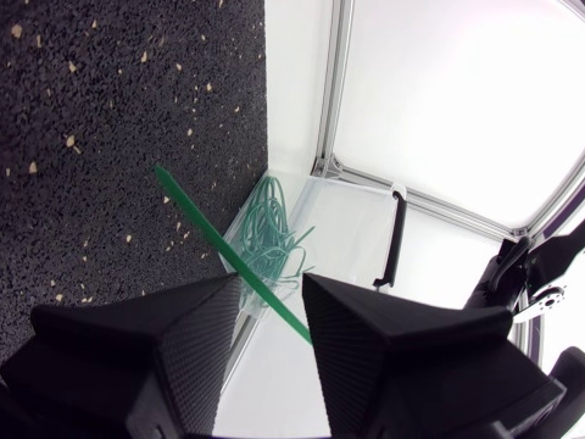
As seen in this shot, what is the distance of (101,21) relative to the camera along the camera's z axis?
0.074 meters

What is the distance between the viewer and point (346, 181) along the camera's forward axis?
31.37 inches

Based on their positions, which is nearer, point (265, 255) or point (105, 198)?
point (105, 198)

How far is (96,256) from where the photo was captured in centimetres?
12.6

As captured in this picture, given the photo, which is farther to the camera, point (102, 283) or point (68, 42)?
point (102, 283)

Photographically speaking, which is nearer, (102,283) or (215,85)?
(102,283)

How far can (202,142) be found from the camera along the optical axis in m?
0.196

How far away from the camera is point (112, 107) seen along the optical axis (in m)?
0.105

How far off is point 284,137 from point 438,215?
593mm

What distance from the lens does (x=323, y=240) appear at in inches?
11.29

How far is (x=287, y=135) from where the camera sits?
1.442 feet

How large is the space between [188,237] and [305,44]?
33.4 centimetres

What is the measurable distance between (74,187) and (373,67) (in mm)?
639

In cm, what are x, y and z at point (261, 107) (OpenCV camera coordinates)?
(-3.2, -11.8, 27.6)

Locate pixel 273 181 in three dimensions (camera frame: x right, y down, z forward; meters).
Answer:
(-0.023, -0.048, 0.342)

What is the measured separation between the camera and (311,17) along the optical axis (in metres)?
0.344

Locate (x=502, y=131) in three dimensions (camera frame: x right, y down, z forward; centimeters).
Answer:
(53.3, -21.1, 52.1)

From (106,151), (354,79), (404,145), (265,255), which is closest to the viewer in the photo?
(106,151)

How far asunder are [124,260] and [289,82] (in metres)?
0.320

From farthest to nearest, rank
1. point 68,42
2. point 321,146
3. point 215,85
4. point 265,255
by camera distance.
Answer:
point 321,146
point 265,255
point 215,85
point 68,42

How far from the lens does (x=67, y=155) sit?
89 mm

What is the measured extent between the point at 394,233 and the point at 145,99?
24.7 centimetres

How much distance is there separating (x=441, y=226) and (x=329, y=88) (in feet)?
1.741
